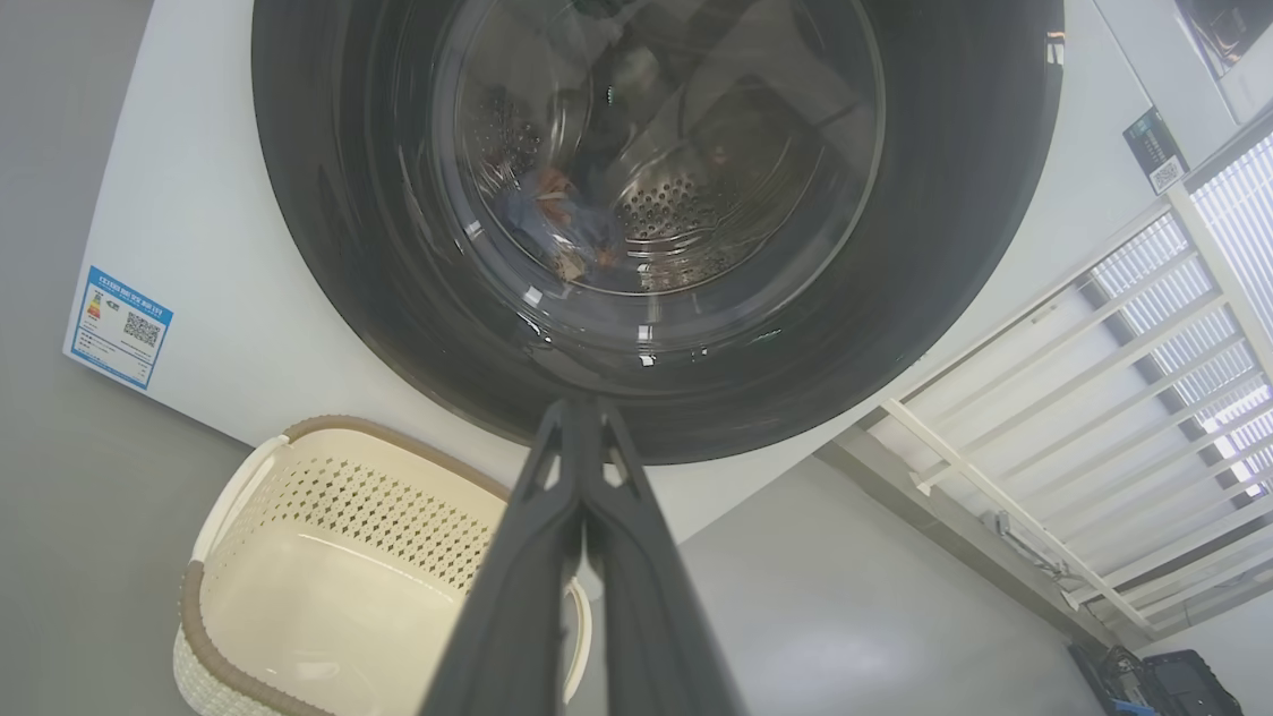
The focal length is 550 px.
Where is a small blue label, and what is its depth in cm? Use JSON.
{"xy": [122, 327], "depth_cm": 44.5}
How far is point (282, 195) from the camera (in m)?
0.348
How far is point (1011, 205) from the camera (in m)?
0.329
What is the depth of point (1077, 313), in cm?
132.7
